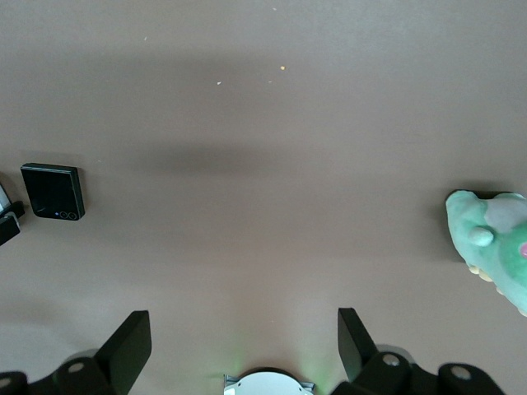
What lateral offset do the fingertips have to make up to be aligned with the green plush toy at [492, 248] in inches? For the fingers to line up with the green plush toy at [492, 248], the hand should shift 10.9 in to the right.
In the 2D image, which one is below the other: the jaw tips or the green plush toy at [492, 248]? In the 2D image, the jaw tips are below the green plush toy at [492, 248].
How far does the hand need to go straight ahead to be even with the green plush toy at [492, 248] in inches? The remaining forward travel before the fingers are even with the green plush toy at [492, 248] is 7.8 in.
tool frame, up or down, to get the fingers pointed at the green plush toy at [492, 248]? To aim directly at the green plush toy at [492, 248], the end effector must shift, in its own frame, down.
